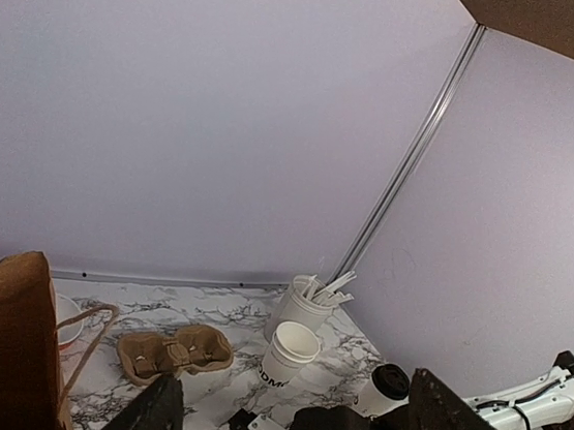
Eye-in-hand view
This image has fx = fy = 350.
- Say the depth of point [358, 141]. (Unit: inches) Leave out the unit.
= 33.3
- How much distance lies between point [19, 304] and point [337, 340], point to point, in inches? Leave out the unit.
= 29.8
- depth from camera for point [337, 340]
(Unit: inches) Leave out the unit.
= 34.0
- Tell me which of point [107, 273] and point [415, 421] is more distant from the lens.
= point [107, 273]
- How distant is point [358, 141] from point [415, 421], in inches? Leave out the unit.
= 32.0
- depth of point [6, 165]
(Unit: inches) Leave out the unit.
= 18.6
- camera to point [129, 277] distance pls
(Unit: inches) Leave out the unit.
= 28.5
- Please estimate how far point [6, 165] lies from point [107, 273]. (Unit: inches) Leave out the unit.
= 12.8
